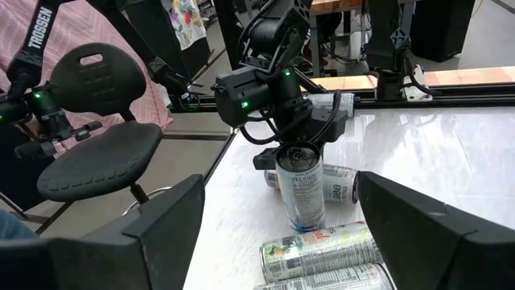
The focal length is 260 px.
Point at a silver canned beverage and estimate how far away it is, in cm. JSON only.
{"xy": [299, 158], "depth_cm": 31.4}
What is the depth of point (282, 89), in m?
0.354
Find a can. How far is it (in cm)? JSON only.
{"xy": [331, 249], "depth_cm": 31.8}
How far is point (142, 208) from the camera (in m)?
0.074
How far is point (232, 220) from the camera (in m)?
0.456
